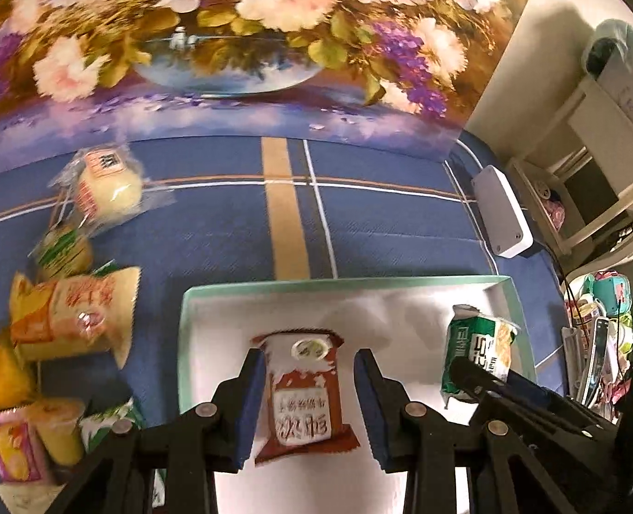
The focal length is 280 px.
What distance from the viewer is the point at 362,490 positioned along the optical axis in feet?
0.477

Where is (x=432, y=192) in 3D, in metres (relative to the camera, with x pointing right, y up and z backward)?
(0.137, 0.078, -0.309)

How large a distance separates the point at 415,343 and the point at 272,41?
283mm

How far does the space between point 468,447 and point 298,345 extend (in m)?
0.115

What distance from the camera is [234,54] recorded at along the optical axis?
7.67 inches

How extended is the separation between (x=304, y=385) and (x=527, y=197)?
1.793 ft

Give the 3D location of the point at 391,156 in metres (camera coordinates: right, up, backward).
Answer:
(0.089, 0.121, -0.317)

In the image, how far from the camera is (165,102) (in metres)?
0.211

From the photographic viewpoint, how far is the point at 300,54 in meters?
0.209

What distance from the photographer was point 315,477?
143 millimetres

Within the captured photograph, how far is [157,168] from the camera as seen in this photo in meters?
0.222

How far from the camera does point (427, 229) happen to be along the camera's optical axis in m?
0.277

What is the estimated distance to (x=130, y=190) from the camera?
17.1 centimetres

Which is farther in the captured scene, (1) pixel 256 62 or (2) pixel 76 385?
(1) pixel 256 62

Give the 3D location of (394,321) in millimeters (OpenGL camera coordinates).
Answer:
(62, -50, -214)

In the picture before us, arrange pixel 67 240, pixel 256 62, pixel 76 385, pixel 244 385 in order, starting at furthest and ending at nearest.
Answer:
pixel 256 62 → pixel 67 240 → pixel 76 385 → pixel 244 385

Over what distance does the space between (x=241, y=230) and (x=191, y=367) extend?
110 millimetres

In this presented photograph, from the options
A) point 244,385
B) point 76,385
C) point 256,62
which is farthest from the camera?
point 256,62

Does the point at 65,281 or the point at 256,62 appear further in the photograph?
the point at 256,62

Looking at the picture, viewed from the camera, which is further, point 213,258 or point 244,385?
point 213,258

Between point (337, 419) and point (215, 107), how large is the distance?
27.6cm

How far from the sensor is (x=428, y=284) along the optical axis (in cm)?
21.7

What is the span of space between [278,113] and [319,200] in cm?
10.1
